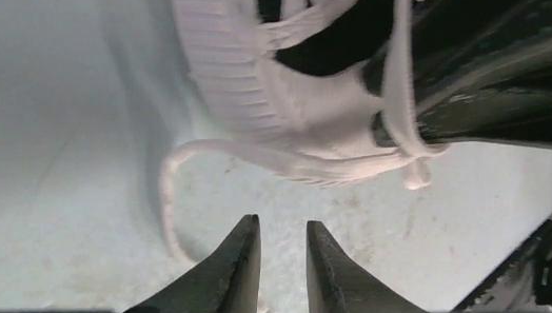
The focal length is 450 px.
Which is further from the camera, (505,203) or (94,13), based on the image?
(505,203)

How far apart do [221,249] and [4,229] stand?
66 mm

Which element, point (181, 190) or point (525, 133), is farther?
point (181, 190)

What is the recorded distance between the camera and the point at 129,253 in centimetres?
15.6

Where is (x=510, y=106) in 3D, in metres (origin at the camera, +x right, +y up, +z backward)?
(0.062, 0.013, -0.119)

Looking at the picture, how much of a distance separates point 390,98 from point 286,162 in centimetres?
4.2

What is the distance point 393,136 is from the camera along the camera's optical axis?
0.123 metres

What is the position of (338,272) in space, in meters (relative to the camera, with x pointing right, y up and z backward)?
(0.013, -0.025, -0.095)

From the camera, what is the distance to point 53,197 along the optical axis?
0.136m

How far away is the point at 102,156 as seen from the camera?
14.2cm

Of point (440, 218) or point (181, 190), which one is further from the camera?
point (440, 218)

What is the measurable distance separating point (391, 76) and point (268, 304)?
0.425 ft

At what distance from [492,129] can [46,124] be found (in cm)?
12.6

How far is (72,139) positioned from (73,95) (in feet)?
0.043

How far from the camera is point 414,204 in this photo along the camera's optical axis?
0.261 m

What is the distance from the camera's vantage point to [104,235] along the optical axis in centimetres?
14.9

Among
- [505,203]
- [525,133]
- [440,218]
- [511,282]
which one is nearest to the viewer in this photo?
[525,133]

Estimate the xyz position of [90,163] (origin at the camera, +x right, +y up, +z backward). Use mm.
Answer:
(-57, -2, -140)

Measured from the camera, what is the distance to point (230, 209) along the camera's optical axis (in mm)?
178

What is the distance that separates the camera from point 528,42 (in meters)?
0.092

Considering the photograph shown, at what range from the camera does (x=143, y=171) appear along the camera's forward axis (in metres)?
0.152

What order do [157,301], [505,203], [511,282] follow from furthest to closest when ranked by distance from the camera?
1. [511,282]
2. [505,203]
3. [157,301]

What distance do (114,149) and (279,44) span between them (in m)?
0.062
